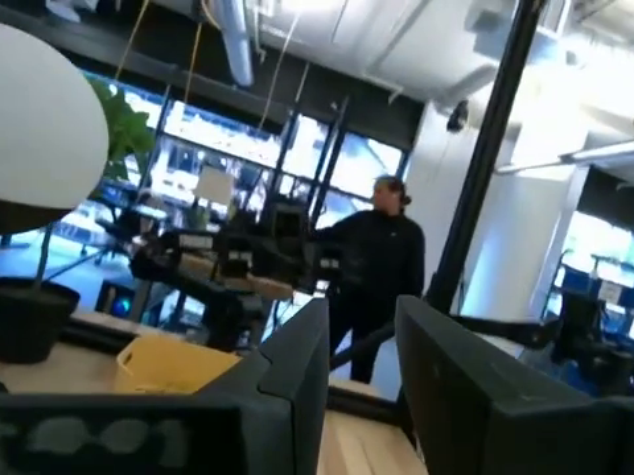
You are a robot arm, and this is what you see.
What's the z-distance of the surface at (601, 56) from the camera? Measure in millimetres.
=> Roughly 2748 mm from the viewpoint.
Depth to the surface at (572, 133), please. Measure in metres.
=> Depth: 3.852 m.
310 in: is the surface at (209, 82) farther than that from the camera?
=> nope
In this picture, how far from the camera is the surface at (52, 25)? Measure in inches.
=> Its depth is about 170.6 in.
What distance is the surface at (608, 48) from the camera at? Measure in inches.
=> The camera is 107.2 in from the surface at (608, 48).
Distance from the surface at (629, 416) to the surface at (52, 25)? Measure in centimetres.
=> Close to 549.7 cm.
